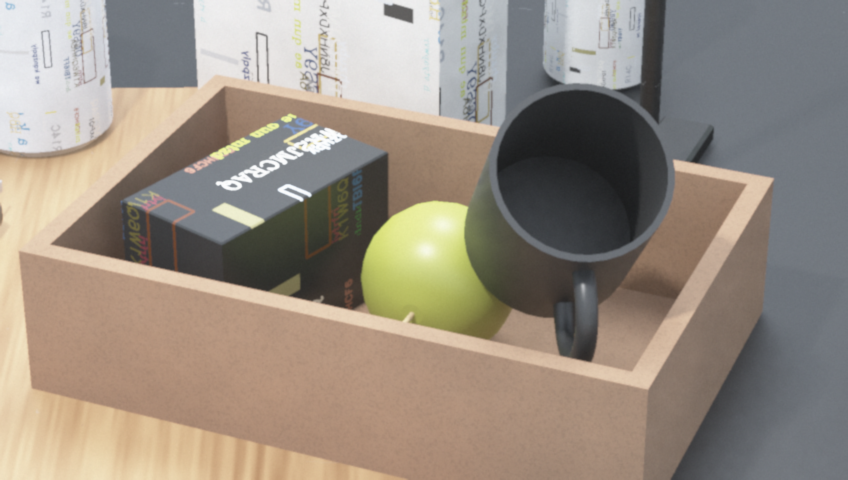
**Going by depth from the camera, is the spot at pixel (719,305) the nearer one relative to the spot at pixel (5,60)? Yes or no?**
Yes.

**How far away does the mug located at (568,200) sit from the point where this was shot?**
About 1.105 meters.

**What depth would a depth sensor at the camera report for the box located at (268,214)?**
About 1.100 meters.

